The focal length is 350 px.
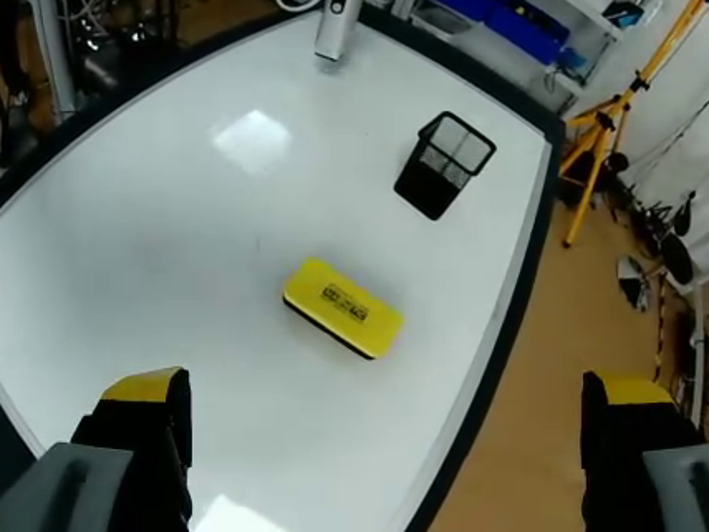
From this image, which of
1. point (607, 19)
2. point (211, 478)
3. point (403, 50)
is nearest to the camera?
point (211, 478)

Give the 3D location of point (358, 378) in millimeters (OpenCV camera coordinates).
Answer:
(2, 107, 319)

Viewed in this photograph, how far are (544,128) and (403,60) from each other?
1.079 ft

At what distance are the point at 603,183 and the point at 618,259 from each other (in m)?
0.49

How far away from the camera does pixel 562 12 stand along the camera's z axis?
4.680ft

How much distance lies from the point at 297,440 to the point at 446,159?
312 mm

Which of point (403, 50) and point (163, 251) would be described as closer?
point (163, 251)

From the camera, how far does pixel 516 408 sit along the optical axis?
1.16 metres

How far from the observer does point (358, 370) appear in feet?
1.06

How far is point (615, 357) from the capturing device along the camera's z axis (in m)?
1.36

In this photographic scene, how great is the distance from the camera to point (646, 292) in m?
1.61

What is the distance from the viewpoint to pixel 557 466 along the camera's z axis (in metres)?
1.07

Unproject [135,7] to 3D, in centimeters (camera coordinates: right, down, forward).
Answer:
(-128.3, -135.7, 124.8)

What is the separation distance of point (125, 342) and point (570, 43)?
8.116 feet

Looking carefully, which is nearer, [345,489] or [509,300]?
[345,489]

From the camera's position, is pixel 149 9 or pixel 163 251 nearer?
pixel 163 251

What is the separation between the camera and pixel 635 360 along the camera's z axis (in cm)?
137.5

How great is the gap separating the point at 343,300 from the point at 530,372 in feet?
4.04

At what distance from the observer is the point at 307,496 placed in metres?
0.26

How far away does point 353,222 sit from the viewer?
0.40m

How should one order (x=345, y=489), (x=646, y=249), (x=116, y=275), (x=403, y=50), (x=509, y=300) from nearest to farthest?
1. (x=345, y=489)
2. (x=116, y=275)
3. (x=509, y=300)
4. (x=403, y=50)
5. (x=646, y=249)

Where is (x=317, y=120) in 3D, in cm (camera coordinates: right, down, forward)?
(-5.5, -20.1, 45.6)

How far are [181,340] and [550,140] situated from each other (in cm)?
71.6
